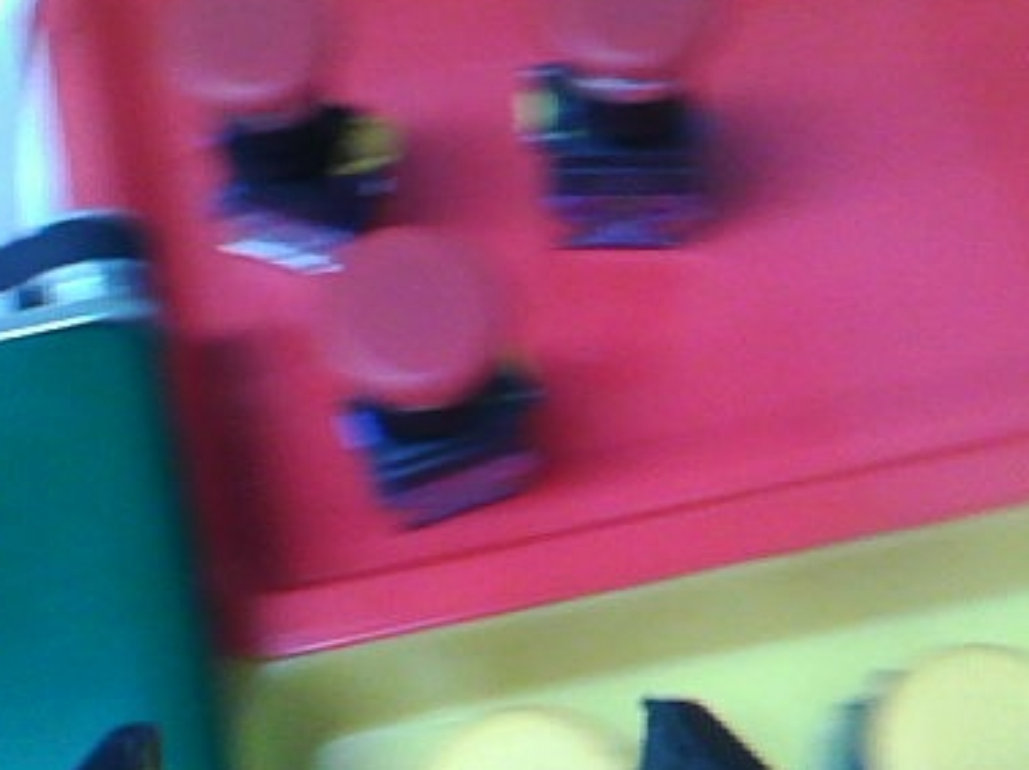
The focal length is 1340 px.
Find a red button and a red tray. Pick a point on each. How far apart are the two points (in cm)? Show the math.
Red button: at (412, 333), depth ≈ 24.8 cm
Red tray: at (975, 292), depth ≈ 32.8 cm
Offset across the image ≈ 13.9 cm
Depth offset = 32.8 - 24.8 = 8.0 cm
Total distance = √(offset across the image² + depth offset²) = √(13.9² + 8.0²) = 16.0 cm
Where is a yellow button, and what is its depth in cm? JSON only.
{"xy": [992, 760], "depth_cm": 21.5}
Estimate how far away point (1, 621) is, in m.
0.24
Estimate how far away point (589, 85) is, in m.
0.28
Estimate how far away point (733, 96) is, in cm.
35.6
